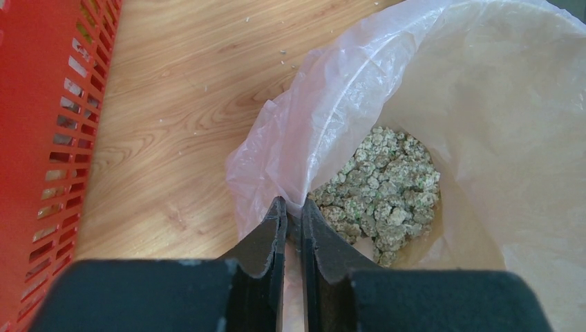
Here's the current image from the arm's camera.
Operator: How far is the spot at (184, 30) from me, looking through this camera? Roughly is fine.
Robot: 353 mm
Operator: Give the depth of the spot at (48, 277) relative to the camera. Roughly is fine.
Robot: 262 mm
Operator: How far does the camera sit from the spot at (141, 145)? Roughly is fine.
Robot: 343 mm
Operator: The spot at (465, 86) further away than the spot at (421, 30)? Reply YES or NO.
Robot: YES
Operator: Work out how far the spot at (218, 153) is from the camera's viewpoint. Roughly is fine.
Robot: 362 mm
